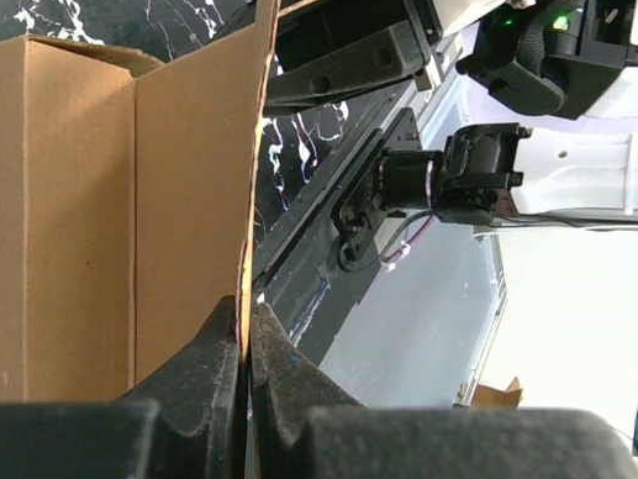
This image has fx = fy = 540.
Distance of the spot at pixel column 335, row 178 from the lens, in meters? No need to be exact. 0.52 m
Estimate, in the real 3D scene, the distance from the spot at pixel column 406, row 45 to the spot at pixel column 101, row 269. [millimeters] 155 mm
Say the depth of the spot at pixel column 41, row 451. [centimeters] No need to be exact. 3 cm
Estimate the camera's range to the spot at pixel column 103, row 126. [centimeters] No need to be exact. 20 cm
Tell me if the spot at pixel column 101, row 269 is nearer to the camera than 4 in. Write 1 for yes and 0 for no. 0
